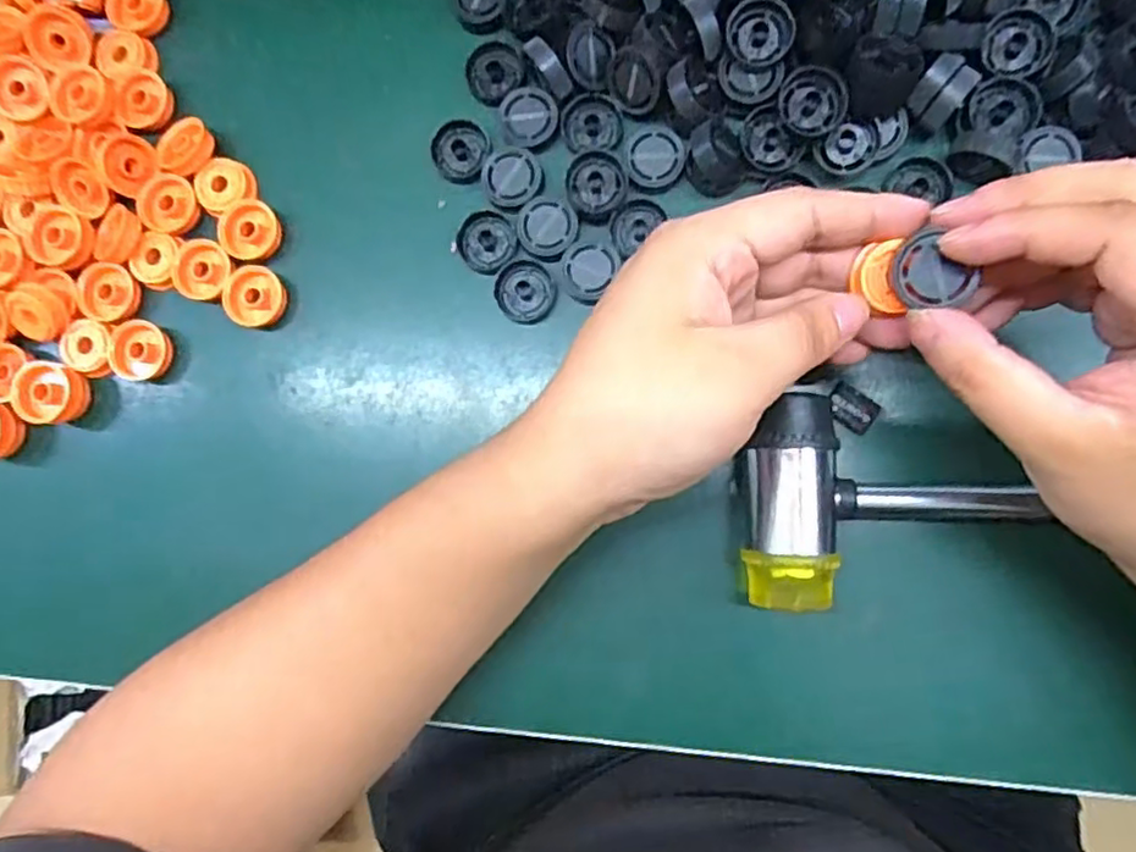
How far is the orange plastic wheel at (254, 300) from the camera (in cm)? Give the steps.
Endpoints: (220, 297), (289, 297)
Physical size ≈ 3.0 cm
Apparent size = 289 - 220 = 69 px
Focal length ≈ 770 px
Distance from the camera = focal length · physical size / apparent size = 770 · 3.0 / 69 = 33.5 cm
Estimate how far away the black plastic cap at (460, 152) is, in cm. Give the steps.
Endpoints: (460, 119), (460, 184)
Physical size ≈ 2.8 cm
Apparent size = 184 - 119 = 65 px
Distance from the camera = focal length · physical size / apparent size = 770 · 2.8 / 65 = 33.2 cm
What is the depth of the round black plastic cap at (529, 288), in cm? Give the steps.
Endpoints: (525, 260), (525, 324)
Physical size ≈ 2.7 cm
Apparent size = 324 - 260 = 64 px
Distance from the camera = focal length · physical size / apparent size = 770 · 2.7 / 64 = 32.5 cm
